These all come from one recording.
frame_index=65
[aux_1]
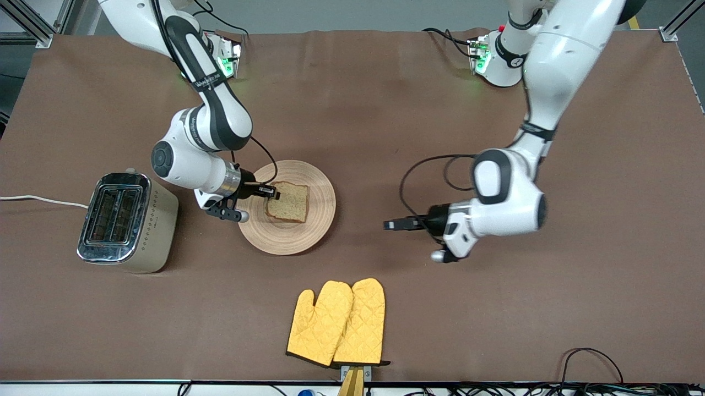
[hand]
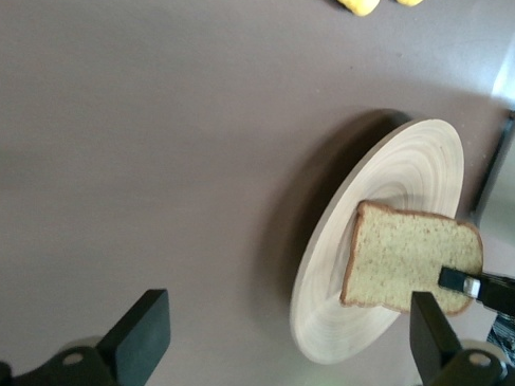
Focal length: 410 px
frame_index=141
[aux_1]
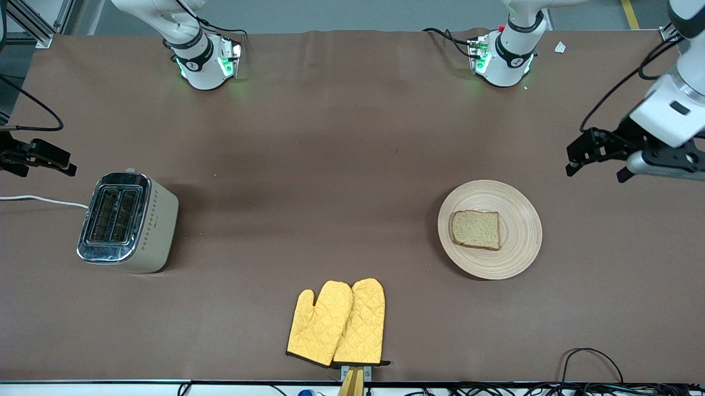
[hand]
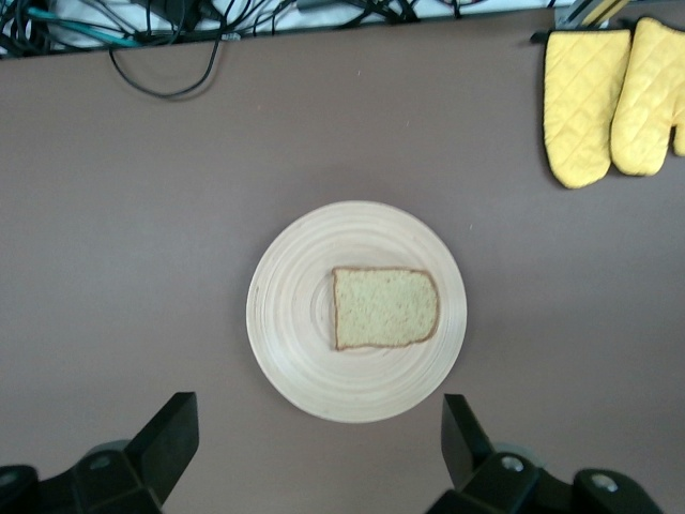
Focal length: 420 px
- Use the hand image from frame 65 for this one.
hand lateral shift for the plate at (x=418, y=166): 12.9 centimetres right.
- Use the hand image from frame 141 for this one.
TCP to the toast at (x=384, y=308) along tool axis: 41.3 centimetres.
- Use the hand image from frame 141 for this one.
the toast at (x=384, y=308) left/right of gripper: Right.
